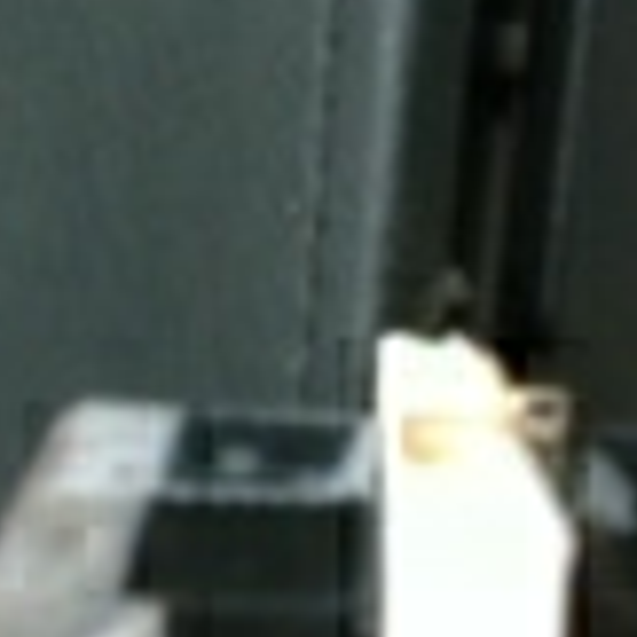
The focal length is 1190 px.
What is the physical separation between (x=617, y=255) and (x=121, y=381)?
12.1 centimetres

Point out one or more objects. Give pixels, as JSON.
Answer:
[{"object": "white block", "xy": [467, 625]}]

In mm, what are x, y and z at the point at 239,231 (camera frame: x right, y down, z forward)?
(-14, -16, 216)

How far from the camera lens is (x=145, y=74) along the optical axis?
0.690 feet

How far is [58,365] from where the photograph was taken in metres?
0.23

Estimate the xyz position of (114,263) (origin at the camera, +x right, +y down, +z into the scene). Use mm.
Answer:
(-37, -10, 221)

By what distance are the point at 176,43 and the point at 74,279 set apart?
4.7 cm

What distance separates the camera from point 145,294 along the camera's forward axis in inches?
8.73

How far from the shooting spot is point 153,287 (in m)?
0.22

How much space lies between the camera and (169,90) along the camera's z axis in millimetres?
211

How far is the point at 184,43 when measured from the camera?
8.20 inches

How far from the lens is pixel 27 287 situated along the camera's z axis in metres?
0.23

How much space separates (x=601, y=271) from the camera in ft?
0.43
